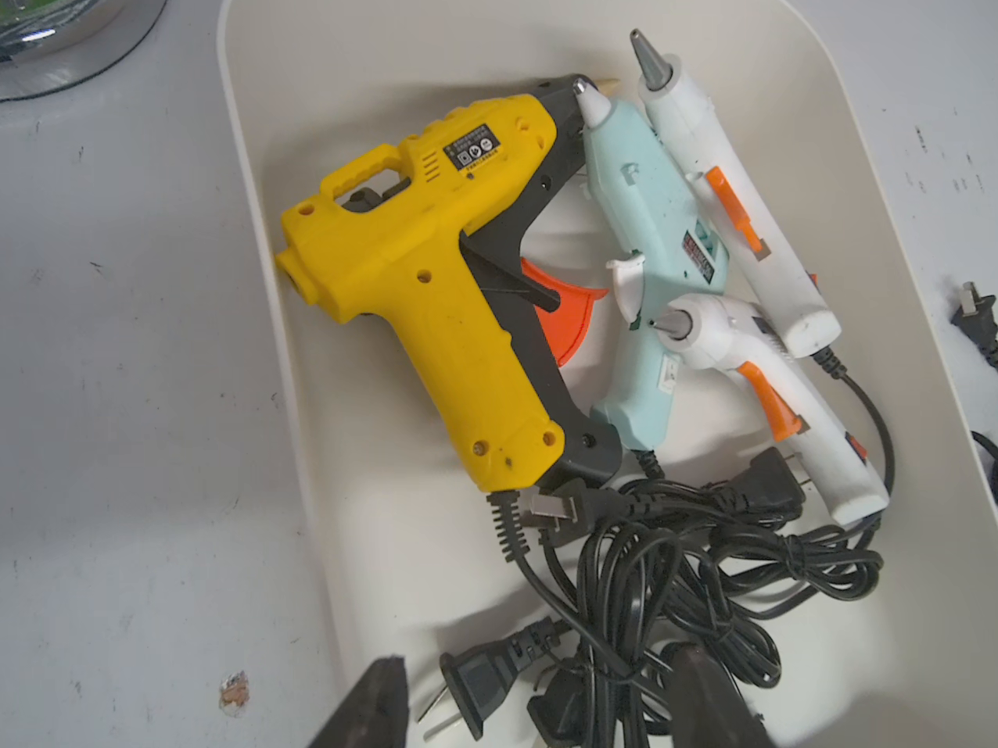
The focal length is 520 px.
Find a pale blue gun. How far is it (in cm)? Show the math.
Position in the image: (675, 262)
Edges: (610, 265), (728, 259)
Apparent span = sqrt((728 - 610)**2 + (265 - 259)**2) = 118 px
Real span ~ 5.6 cm
Distance = focal length * real span / apparent span = 520 * 5.6 / 118 = 24.7 cm
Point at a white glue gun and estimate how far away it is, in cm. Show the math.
Position in the image: (712, 330)
Edges: (681, 296), (885, 506)
Apparent span = sqrt((885 - 681)**2 + (506 - 296)**2) = 293 px
Real span ~ 12.6 cm
Distance = focal length * real span / apparent span = 520 * 12.6 / 293 = 22.4 cm
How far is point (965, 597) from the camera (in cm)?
22.8
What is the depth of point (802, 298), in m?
0.232
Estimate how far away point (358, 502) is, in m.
0.206
